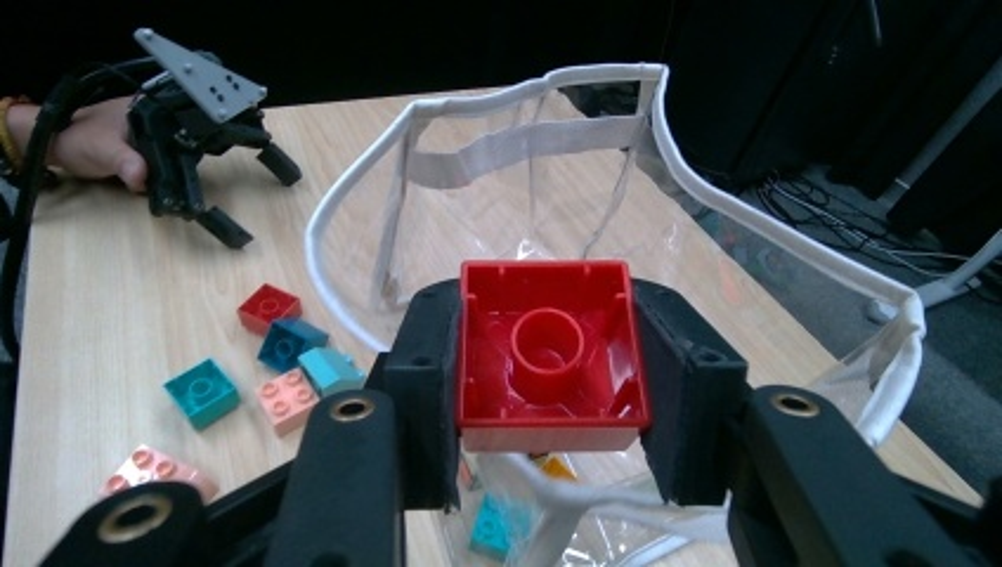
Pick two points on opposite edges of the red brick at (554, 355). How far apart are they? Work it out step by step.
Actual size: about 3.5 cm
Edge pixels: (554, 261), (554, 450)
Apparent size = 450 - 261 = 189 px
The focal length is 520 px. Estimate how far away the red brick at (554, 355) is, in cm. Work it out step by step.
Depth = focal length * actual size / apparent size = 520 * 3.5 / 189 = 9.6 cm
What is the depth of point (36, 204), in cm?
43.2
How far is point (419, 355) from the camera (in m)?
0.07
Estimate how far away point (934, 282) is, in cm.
159.3
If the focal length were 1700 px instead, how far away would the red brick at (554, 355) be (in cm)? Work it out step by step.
Depth = focal length * actual size / apparent size = 1700 * 3.5 / 189 = 31.5 cm
